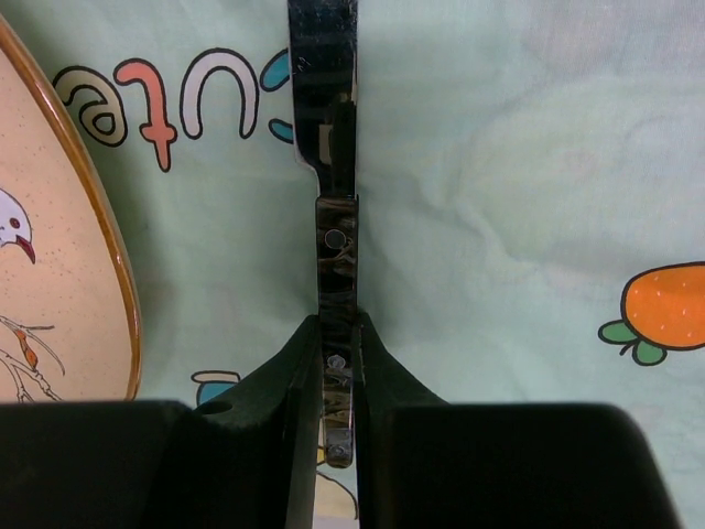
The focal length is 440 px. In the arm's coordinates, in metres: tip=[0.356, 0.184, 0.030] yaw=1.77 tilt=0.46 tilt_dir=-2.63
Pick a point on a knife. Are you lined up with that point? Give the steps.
Knife: at (322, 24)
Going straight down, the gripper lands at: (339, 324)
Error right in the picture ≈ 0.000 m
Error up in the picture ≈ 0.090 m
Picture right, in the arm's axes = (cos(yaw), sin(yaw)) = (cos(1.77), sin(1.77)) = (-0.198, 0.980)
Picture up, in the arm's axes = (-sin(yaw), cos(yaw)) = (-0.980, -0.198)
Move = error right × picture right + error up × picture up = 0.000 × (-0.198, 0.980) + 0.090 × (-0.980, -0.198) = (-0.088, -0.018) m
Target = tip + move = (0.356, 0.184) + (-0.088, -0.018) = (0.268, 0.166) m
Distance to move = √((-0.088)² + (-0.018)²) = 0.090 m
Lined up (within 0.02 m)? 0.090 ≥ 0.02, so no
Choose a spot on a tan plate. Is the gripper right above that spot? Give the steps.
Tan plate: at (69, 311)
Going straight down, the gripper lands at: (339, 324)
Error right in the picture ≈ -0.096 m
Error up in the picture ≈ 0.002 m
Picture right, in the arm's axes = (cos(yaw), sin(yaw)) = (cos(1.77), sin(1.77)) = (-0.198, 0.980)
Picture up, in the arm's axes = (-sin(yaw), cos(yaw)) = (-0.980, -0.198)
Move = error right × picture right + error up × picture up = -0.096 × (-0.198, 0.980) + 0.002 × (-0.980, -0.198) = (0.017, -0.094) m
Target = tip + move = (0.356, 0.184) + (0.017, -0.094) = (0.373, 0.090) m
Distance to move = √(0.017² + (-0.094)²) = 0.096 m
Lined up (within 0.02 m)? 0.096 ≥ 0.02, so no
